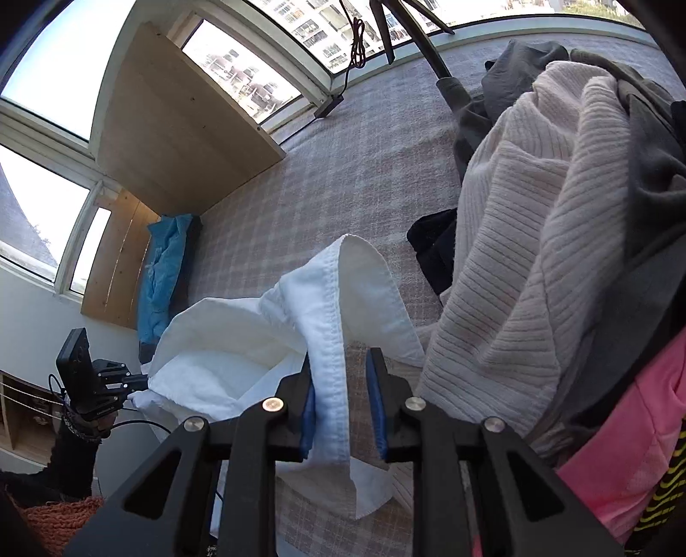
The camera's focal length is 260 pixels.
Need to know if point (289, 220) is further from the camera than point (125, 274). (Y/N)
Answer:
N
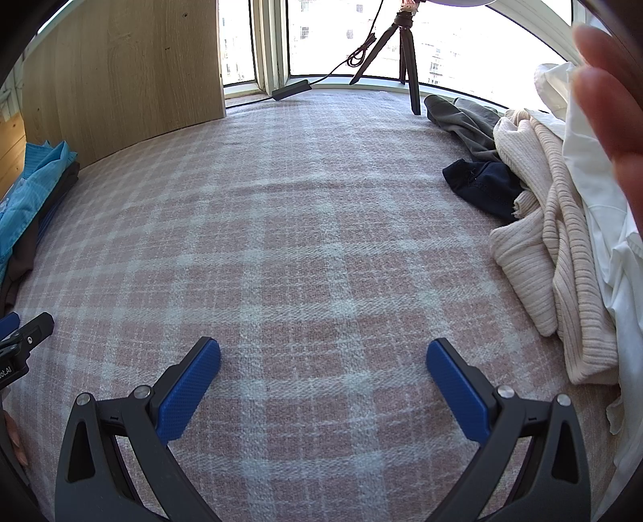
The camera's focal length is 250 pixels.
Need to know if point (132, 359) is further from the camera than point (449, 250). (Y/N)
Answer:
N
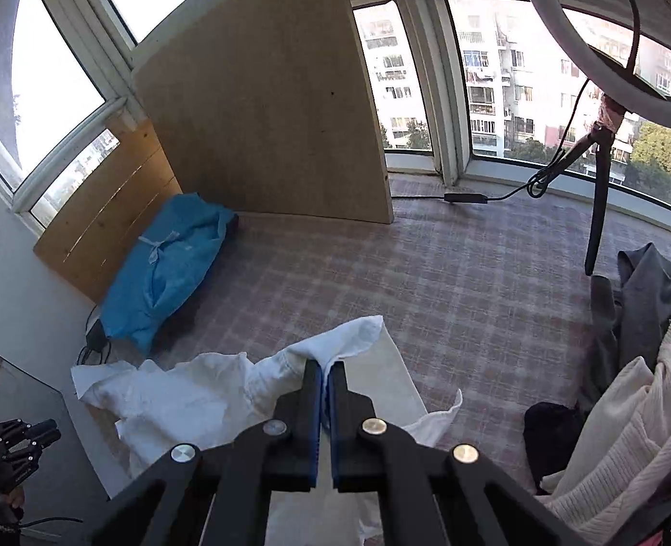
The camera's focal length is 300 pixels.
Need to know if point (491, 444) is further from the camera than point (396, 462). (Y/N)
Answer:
Y
